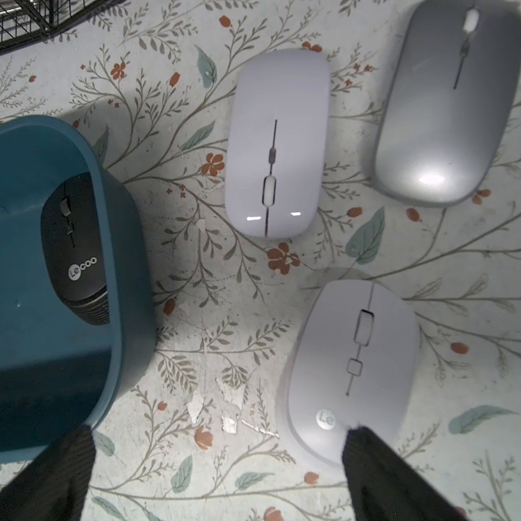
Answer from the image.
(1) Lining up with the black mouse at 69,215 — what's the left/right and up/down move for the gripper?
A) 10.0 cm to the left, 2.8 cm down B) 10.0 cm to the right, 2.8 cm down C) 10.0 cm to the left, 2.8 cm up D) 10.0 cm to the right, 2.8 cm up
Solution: C) 10.0 cm to the left, 2.8 cm up
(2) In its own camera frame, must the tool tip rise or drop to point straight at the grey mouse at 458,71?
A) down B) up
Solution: B) up
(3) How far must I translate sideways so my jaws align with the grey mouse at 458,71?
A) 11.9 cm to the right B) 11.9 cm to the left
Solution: A) 11.9 cm to the right
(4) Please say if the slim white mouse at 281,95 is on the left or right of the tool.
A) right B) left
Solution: A) right
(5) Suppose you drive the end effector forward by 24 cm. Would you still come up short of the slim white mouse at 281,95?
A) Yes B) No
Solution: B) No
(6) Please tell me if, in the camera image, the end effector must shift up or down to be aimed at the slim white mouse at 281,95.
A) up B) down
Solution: A) up
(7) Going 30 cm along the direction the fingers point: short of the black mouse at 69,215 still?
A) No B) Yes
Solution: A) No
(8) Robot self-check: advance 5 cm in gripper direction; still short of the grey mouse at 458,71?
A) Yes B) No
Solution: A) Yes
